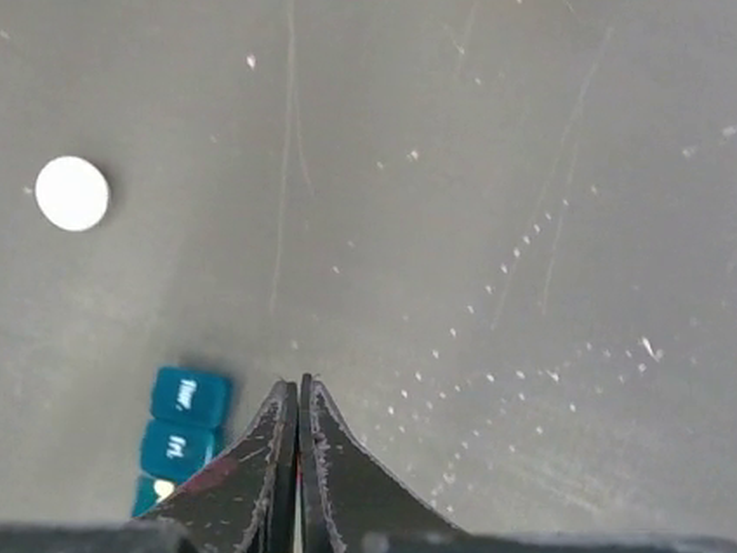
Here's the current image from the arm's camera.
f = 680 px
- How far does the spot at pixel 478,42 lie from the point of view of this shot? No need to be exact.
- 39 centimetres
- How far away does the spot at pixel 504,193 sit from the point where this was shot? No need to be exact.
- 38 centimetres
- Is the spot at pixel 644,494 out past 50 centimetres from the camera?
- No
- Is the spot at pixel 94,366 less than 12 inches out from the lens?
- No
